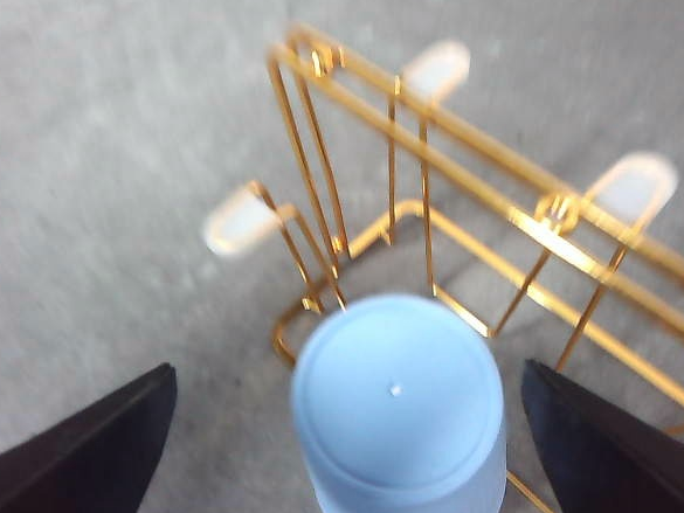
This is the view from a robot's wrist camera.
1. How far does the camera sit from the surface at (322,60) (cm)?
17 cm
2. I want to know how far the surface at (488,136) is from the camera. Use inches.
14 in
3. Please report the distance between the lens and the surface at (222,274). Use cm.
34 cm
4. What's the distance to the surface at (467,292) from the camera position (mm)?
305 mm
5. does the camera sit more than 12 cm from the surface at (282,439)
Yes
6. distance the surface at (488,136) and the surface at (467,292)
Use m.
0.12 m
